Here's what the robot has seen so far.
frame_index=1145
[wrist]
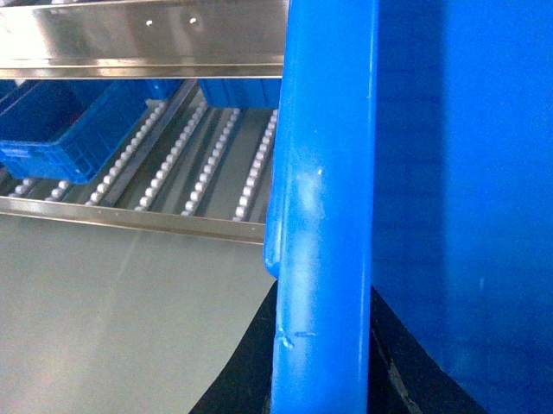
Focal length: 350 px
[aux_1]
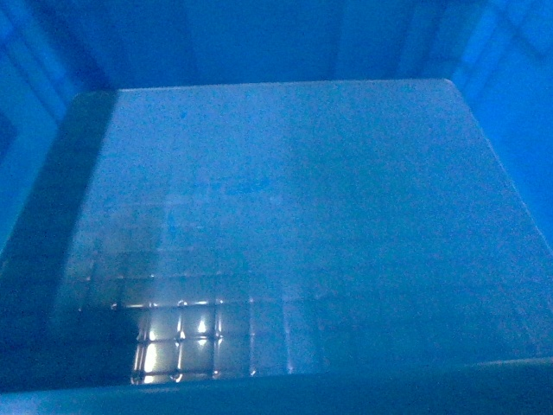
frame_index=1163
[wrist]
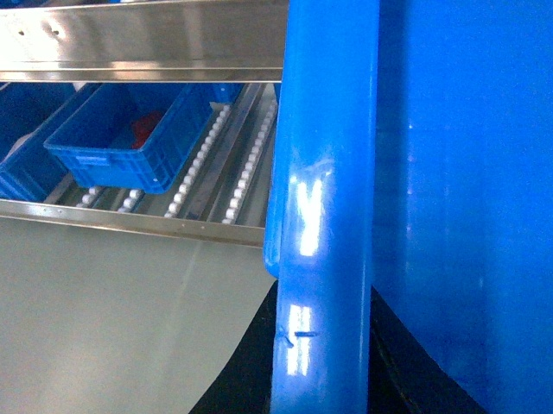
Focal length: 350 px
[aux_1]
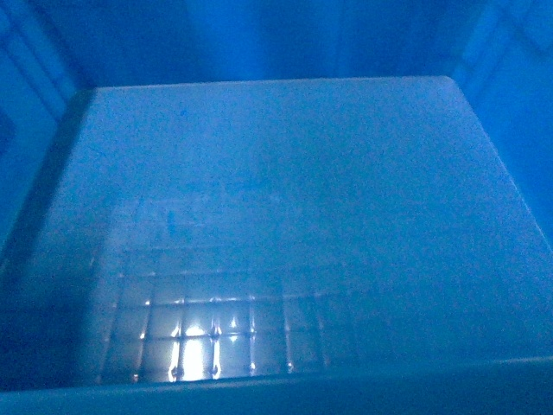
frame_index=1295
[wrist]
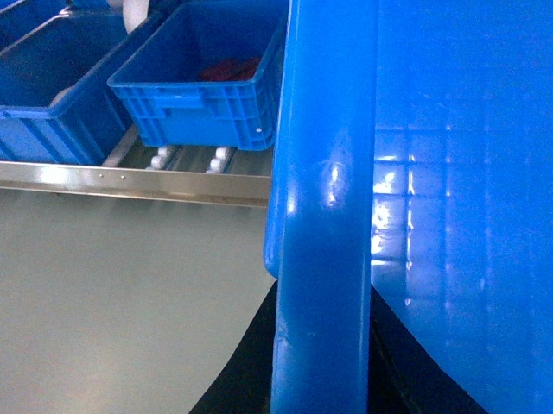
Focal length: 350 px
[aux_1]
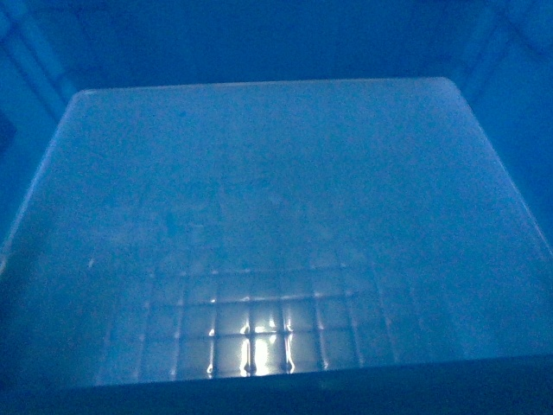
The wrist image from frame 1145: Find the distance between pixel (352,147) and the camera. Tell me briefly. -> The distance between the lens and pixel (352,147) is 67 millimeters.
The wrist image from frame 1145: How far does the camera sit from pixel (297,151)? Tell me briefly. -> The camera depth at pixel (297,151) is 67 millimeters.
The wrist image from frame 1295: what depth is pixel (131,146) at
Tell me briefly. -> Pixel (131,146) sits 791 millimeters from the camera.
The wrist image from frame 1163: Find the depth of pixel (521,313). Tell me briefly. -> The range from the camera to pixel (521,313) is 195 millimeters.
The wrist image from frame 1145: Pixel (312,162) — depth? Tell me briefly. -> Looking through the camera, pixel (312,162) is about 67 millimeters away.
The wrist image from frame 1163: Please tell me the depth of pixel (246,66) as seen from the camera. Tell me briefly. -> Along the camera's viewing axis, pixel (246,66) is 408 millimeters out.
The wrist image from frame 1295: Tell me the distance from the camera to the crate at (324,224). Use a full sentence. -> The crate at (324,224) appears at a camera distance of 66 millimeters.
